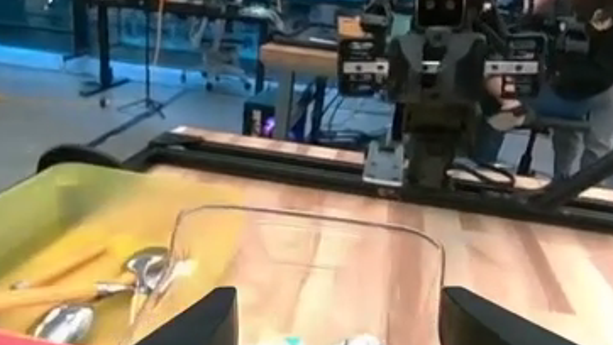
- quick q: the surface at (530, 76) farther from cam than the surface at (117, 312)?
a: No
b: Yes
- b
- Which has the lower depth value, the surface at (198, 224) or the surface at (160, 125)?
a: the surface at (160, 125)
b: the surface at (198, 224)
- b
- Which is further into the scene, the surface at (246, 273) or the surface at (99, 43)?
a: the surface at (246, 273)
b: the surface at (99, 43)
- b
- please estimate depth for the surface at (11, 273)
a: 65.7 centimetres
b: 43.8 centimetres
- b
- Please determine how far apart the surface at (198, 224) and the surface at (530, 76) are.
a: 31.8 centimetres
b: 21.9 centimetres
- a
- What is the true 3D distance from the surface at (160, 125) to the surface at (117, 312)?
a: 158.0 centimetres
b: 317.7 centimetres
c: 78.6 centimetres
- b
